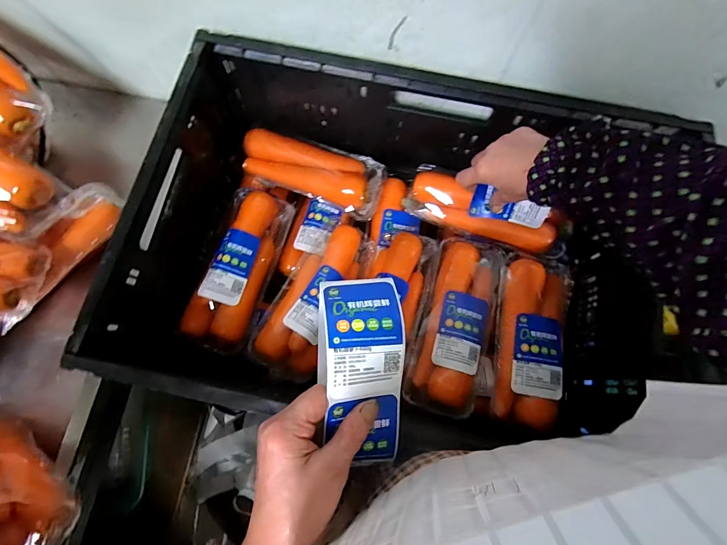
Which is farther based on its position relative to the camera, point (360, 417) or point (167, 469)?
point (167, 469)

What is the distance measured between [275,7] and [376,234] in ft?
1.007

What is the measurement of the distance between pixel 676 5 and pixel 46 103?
694mm

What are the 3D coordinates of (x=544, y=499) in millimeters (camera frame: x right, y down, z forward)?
(72, 90, 146)

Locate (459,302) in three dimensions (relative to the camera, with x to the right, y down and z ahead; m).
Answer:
(0.125, 0.040, 0.479)

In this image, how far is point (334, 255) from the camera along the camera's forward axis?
50.7 cm

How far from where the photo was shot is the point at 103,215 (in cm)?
47.4

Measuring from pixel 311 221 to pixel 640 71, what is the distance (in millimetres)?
425

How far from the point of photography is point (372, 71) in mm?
424

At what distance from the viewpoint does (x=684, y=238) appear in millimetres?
270

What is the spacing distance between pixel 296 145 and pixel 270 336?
0.284 meters

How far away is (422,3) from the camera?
0.368m

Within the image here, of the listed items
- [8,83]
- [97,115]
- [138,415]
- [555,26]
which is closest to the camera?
[555,26]

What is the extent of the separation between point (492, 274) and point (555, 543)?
0.404 m

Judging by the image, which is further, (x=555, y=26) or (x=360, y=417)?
(x=555, y=26)

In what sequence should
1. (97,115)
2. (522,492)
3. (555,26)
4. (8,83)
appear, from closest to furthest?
(522,492)
(555,26)
(8,83)
(97,115)

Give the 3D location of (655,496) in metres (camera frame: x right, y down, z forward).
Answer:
(0.098, 0.076, 0.125)

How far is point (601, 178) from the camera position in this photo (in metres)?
0.319

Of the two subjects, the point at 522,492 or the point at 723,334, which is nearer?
the point at 522,492

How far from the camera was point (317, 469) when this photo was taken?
0.800ft

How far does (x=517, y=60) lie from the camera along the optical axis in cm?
40.8

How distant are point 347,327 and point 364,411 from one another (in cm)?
6.5

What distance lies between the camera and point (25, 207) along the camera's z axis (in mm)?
436
